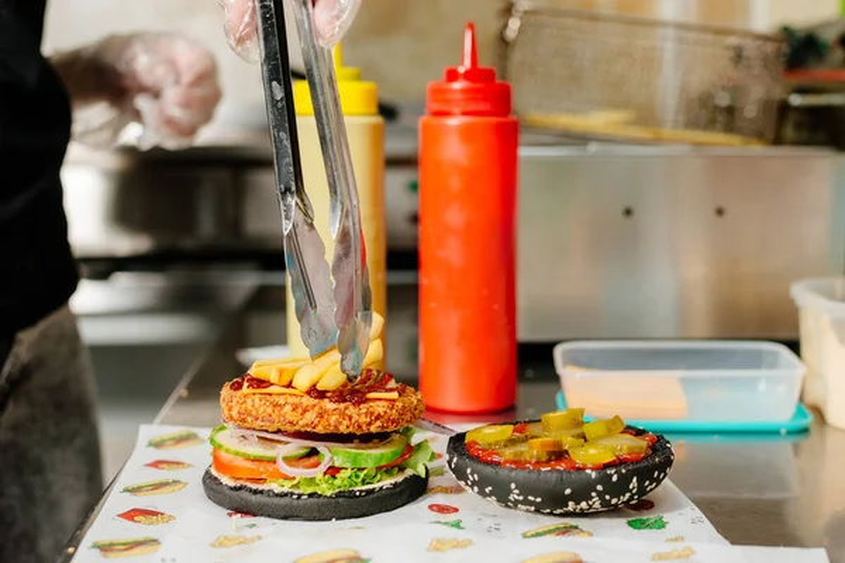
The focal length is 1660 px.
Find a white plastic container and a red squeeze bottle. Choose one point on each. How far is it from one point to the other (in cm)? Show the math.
White plastic container: pixel (680, 380), depth ≈ 107.5 cm
Red squeeze bottle: pixel (469, 241), depth ≈ 105.6 cm
Difference across the image ≈ 16.4 cm
Depth difference = 107.5 − 105.6 = 1.9 cm
Straight-line distance = √(difference across the image² + depth difference²) = √(16.4² + 1.9²) = 16.5 cm
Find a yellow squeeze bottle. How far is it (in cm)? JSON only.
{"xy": [365, 180], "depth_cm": 108.2}
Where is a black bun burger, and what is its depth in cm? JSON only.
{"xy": [316, 442], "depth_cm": 89.7}
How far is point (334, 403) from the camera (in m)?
0.895
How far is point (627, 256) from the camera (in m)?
1.276
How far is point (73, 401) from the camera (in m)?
1.322
